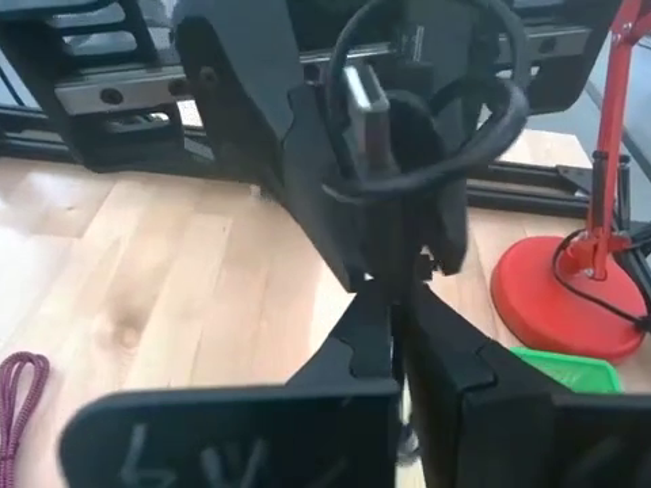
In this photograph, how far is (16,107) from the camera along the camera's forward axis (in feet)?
1.719

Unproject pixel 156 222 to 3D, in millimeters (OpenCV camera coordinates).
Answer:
(-174, -22, 472)

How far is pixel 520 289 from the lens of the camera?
1.335ft

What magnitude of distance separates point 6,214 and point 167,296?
20.1cm

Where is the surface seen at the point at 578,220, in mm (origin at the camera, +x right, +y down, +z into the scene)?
(310, -29, 519)

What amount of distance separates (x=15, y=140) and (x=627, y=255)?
2.270 ft

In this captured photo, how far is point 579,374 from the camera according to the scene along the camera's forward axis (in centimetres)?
33.1

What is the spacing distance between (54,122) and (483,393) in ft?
0.493

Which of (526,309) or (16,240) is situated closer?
(526,309)

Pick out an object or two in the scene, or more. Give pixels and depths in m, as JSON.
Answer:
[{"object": "coil", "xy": [11, 431], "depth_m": 0.319}]

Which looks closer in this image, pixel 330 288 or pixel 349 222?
pixel 349 222

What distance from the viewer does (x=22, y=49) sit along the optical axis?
0.131 m

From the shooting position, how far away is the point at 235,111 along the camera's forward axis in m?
0.132

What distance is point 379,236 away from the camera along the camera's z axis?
0.318ft

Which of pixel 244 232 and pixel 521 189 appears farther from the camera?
pixel 521 189

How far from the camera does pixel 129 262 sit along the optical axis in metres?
0.435

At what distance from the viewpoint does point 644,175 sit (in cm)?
207.6

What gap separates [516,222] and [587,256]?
0.128 metres
